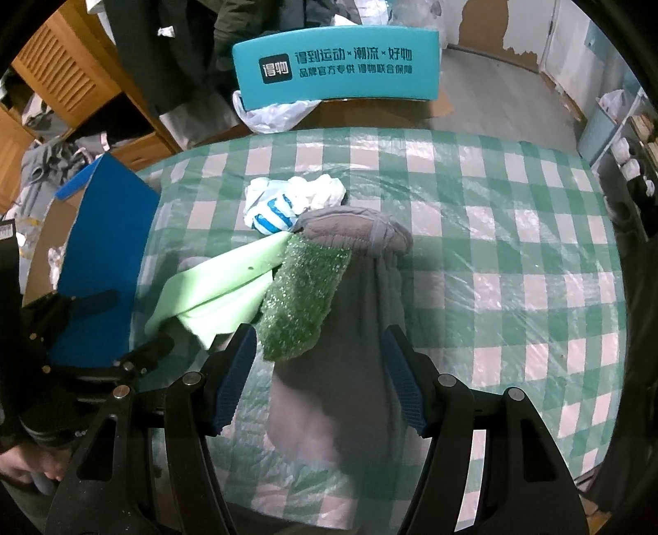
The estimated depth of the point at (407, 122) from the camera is 426 mm.
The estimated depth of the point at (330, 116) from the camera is 409 mm.
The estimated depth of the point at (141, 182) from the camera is 255 mm.
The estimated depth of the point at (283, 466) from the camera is 166 mm.
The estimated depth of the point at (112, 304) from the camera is 174 mm.
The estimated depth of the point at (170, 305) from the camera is 181 mm.
